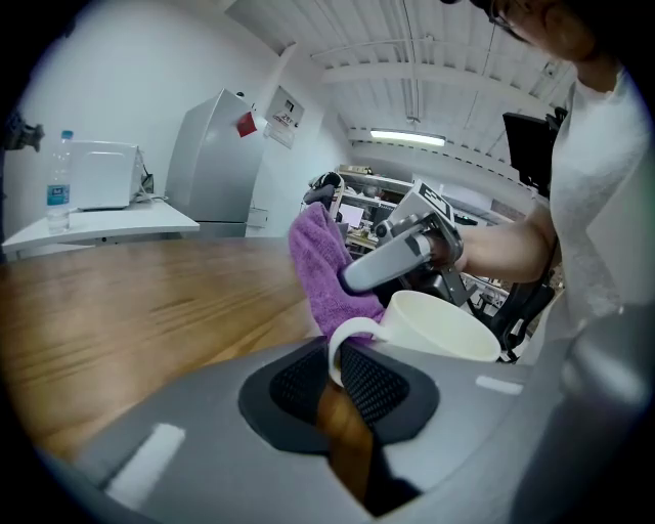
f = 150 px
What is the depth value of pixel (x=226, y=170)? about 828 millimetres
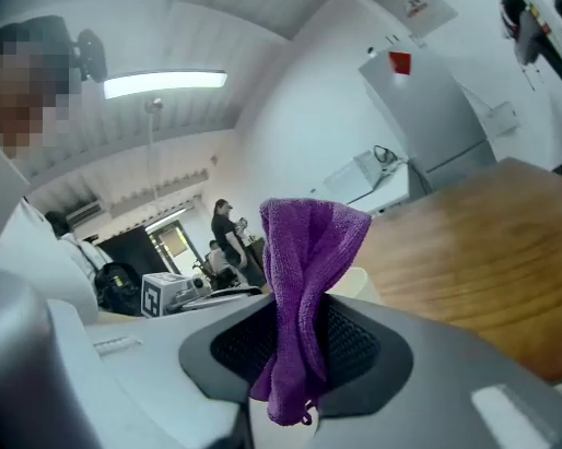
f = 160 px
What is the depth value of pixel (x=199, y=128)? about 2284 millimetres
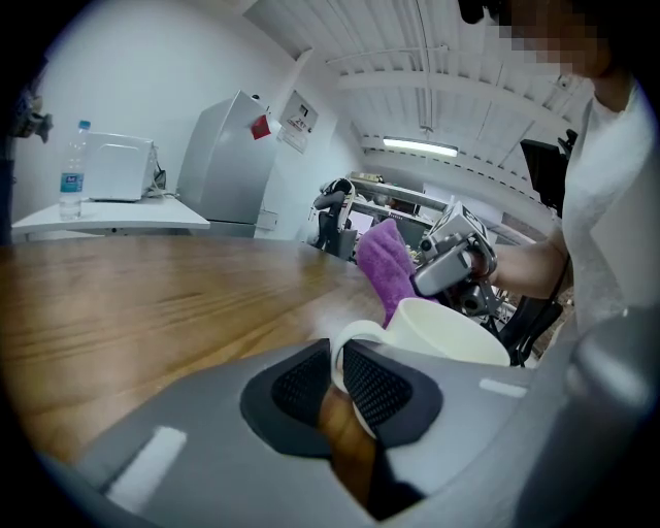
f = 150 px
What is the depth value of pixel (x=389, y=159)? about 3084 millimetres
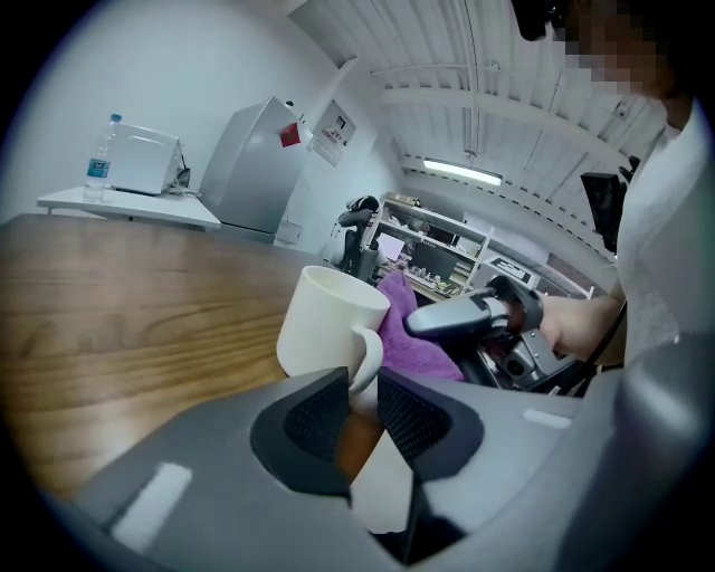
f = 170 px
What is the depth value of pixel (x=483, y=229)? about 2861 millimetres
